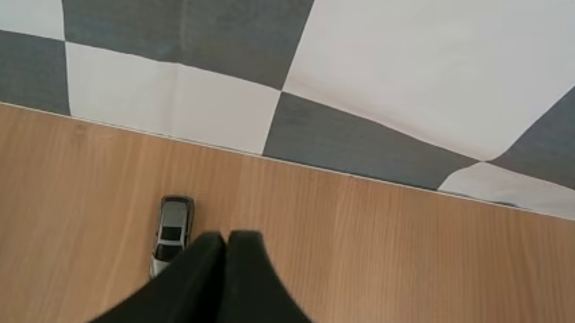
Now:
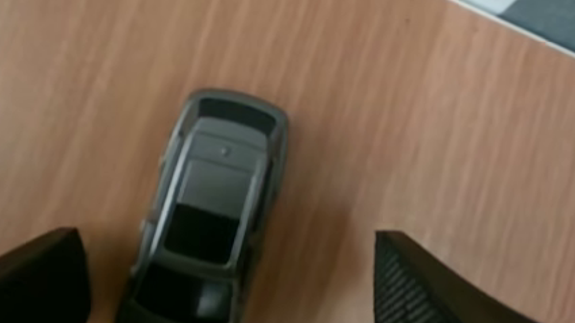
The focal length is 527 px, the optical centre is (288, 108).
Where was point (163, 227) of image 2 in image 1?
[159, 233]
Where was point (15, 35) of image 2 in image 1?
[103, 192]
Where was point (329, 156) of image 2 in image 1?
[209, 211]
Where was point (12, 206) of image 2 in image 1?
[110, 244]
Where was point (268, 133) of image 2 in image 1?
[186, 202]
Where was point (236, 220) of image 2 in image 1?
[180, 227]
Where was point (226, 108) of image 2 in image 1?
[172, 198]
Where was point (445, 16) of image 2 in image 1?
[241, 159]
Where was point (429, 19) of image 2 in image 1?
[235, 161]
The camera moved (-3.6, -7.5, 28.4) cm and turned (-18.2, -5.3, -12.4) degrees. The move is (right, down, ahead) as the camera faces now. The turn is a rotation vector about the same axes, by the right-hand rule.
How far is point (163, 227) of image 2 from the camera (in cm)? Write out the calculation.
In image 1: (159, 233)
Lens distortion: small
With the camera's turn undone = (159, 233) rotated by (18.2, 5.3, 12.4) degrees = (206, 39)
Shift in y = 39 - 227 = -188 px
Pixels from centre = 39 - 108 = -69 px
Depth = (focal length · move down - pixels from centre · move ahead) / shift = (527 · (-7.5) - (-69) · 28.4) / (-188) = (-3952.5 - (-1959.6)) / (-188) = -1992.9 / (-188) = 10.6 cm
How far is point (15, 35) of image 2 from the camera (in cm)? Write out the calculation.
In image 1: (103, 192)
Lens distortion: small
With the camera's turn undone = (103, 192) rotated by (18.2, 5.3, 12.4) degrees = (159, -12)
Shift in x = 159 - 15 = 144 px
Pixels from centre = 159 - 288 = -129 px
Depth = (focal length · move right - pixels from centre · move ahead) / shift = (527 · (-3.6) - (-129) · 28.4) / 144 = (-1897.2 - (-3663.6)) / 144 = 1766.4 / 144 = 12.3 cm
